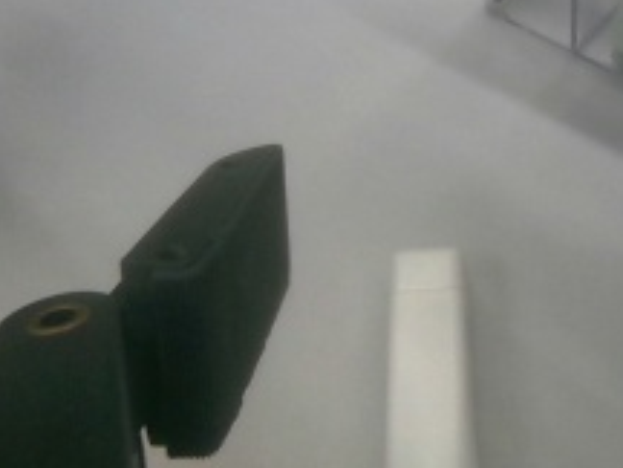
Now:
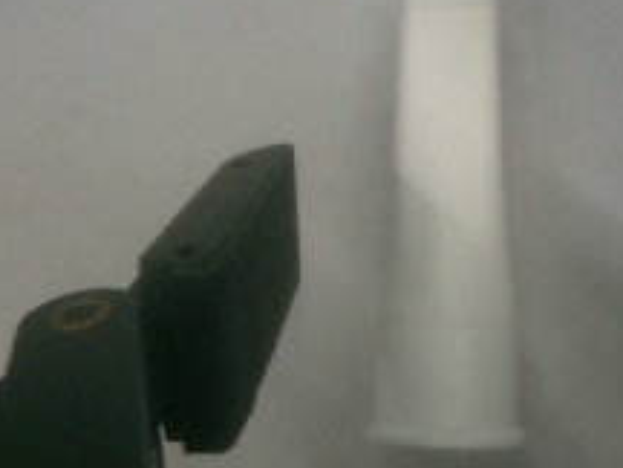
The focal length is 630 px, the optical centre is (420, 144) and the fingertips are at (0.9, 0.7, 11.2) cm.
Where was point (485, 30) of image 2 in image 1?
[454, 306]
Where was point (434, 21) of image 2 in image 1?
[415, 302]
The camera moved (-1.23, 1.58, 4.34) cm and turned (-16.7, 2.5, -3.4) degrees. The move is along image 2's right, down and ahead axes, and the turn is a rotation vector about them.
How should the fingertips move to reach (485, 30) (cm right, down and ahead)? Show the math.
Match in image 1: (454, 306)
Lens distortion: small
Without the rotation = (454, 306) rotated by (16.7, -2.5, 3.4) degrees = (422, 120)
Parallax in y = 120 - 30 = 90 px
Pixels from centre = 120 - 144 = -24 px
Depth = (focal length · move down - pixels from centre · move ahead) / parallax = (630 · 1.58 - (-24) · 4.34) / 90 = (995.4 - (-104.16)) / 90 = 1099.56 / 90 = 12.2 cm
Right of the camera = (x - centre x) · depth / focal length = (485 - 420) · 12.2 / 630 = 1.3 cm
Down from the camera = (y - centre y) · depth / focal length = (30 - 144) · 12.2 / 630 = -2.2 cm
From the fingertips = (right, down, depth) - fingertips = (1.3, -2.2, 12.2) - (0.9, 0.7, 11.2) = (0.4, -2.9, 1.0) cm
Between the fingers? no
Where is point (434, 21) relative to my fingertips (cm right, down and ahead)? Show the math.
Match in image 1: (415, 302)
Lens distortion: small
Without the rotation = (415, 302) rotated by (16.7, -2.5, 3.4) degrees = (384, 114)
Parallax in y = 114 - 21 = 93 px
Pixels from centre = 114 - 144 = -30 px
Depth = (focal length · move down - pixels from centre · move ahead) / parallax = (630 · 1.58 - (-30) · 4.34) / 93 = (995.4 - (-130.2)) / 93 = 1125.6 / 93 = 12.1 cm
Right of the camera = (x - centre x) · depth / focal length = (434 - 420) · 12.1 / 630 = 0.3 cm
Down from the camera = (y - centre y) · depth / focal length = (21 - 144) · 12.1 / 630 = -2.4 cm
From the fingertips = (right, down, depth) - fingertips = (0.3, -2.4, 12.1) - (0.9, 0.7, 11.2) = (-0.6, -3.1, 0.9) cm
Between the fingers? no
